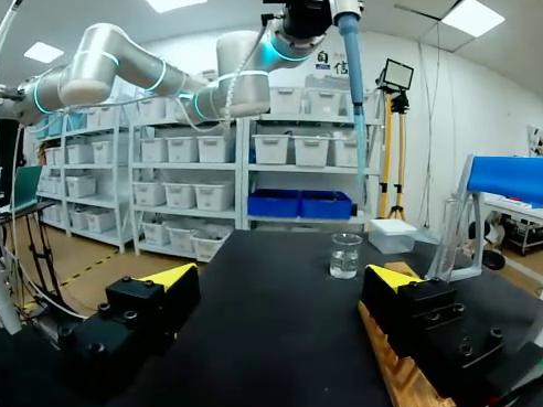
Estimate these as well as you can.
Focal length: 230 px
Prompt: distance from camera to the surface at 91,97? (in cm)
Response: 35

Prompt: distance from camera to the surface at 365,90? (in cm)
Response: 216

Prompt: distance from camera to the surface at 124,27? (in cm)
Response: 178

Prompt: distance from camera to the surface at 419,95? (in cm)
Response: 208

